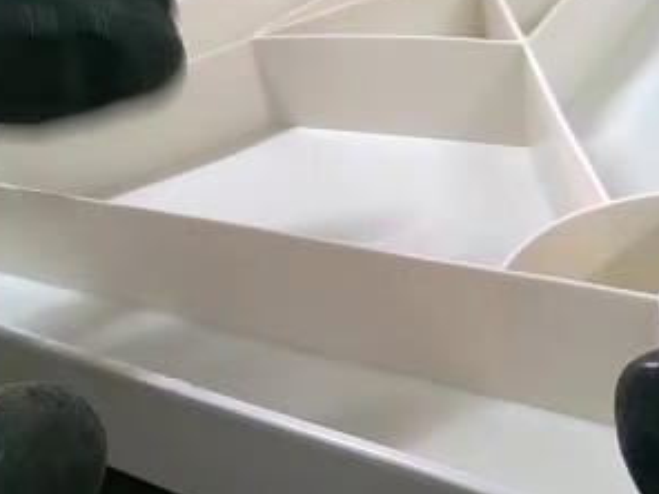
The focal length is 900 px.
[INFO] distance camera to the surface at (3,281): 0.267 m
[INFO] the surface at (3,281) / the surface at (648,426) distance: 0.219 m
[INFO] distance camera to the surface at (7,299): 0.258 m
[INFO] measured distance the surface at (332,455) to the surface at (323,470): 0.006 m
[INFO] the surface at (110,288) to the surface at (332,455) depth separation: 0.105 m
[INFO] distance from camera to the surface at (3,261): 0.270 m
